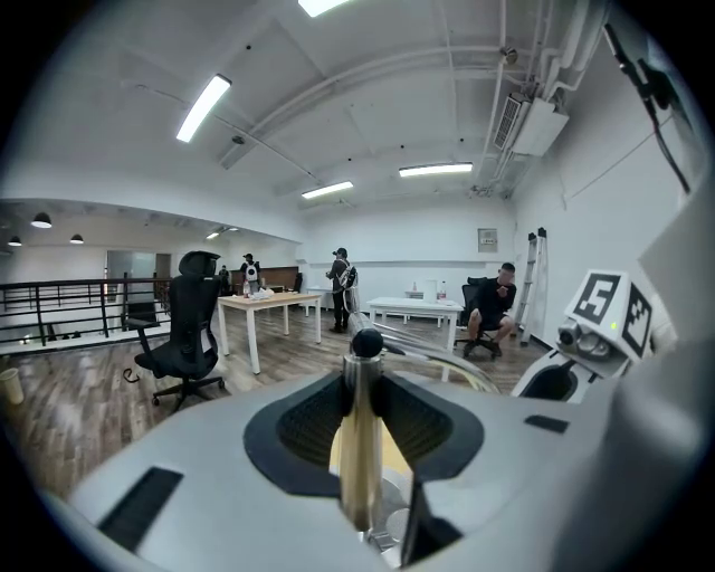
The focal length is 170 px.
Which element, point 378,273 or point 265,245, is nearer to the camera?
point 378,273

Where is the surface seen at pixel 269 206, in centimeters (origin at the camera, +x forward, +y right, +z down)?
(383.8, -236.0, -214.1)

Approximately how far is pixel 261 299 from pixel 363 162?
125.65 inches

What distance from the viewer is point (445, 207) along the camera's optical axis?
354.9 centimetres

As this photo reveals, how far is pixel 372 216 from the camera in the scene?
13.964 ft

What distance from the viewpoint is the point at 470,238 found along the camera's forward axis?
11.105 feet

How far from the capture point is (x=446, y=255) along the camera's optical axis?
3630mm

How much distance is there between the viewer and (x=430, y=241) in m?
3.745

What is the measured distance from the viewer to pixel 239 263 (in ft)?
19.875

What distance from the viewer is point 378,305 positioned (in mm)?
1622

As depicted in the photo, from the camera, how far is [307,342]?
2.480 m

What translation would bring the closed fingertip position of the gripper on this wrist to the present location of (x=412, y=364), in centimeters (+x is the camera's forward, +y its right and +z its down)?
(176.9, 62.2, 87.2)

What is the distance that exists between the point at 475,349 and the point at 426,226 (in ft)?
9.479

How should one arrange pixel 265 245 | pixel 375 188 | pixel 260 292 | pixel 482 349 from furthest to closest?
pixel 265 245 > pixel 375 188 > pixel 482 349 > pixel 260 292

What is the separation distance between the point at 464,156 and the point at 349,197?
2867mm

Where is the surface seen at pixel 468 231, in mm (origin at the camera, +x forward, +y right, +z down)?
(3391, 2492, -1297)

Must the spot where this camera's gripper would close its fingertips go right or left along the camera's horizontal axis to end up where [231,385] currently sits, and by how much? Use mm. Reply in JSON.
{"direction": "left", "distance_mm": 1193}

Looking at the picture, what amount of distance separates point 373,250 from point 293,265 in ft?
8.994

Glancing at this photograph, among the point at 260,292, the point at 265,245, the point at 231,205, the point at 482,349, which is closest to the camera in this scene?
the point at 260,292

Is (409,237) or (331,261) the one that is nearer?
(409,237)

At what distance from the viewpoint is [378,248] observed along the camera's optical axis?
13.943ft

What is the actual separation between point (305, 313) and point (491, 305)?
4.177 metres

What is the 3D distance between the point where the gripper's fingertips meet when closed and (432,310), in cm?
151.4

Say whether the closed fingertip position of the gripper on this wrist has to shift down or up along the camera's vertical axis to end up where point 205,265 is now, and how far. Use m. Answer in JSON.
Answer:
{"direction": "up", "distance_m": 0.197}

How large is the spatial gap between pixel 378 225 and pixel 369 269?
119.8 centimetres

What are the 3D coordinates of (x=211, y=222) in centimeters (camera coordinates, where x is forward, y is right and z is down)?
(271.0, -309.4, -136.0)

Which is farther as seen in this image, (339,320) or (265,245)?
(265,245)
